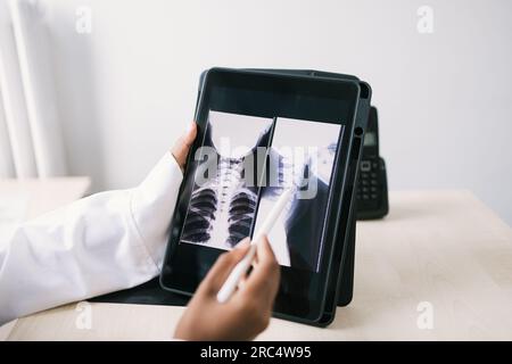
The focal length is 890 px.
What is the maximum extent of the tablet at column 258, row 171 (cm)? 25.5 cm
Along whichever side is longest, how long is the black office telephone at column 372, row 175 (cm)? 16.9 cm
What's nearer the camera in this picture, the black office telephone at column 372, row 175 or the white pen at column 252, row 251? The white pen
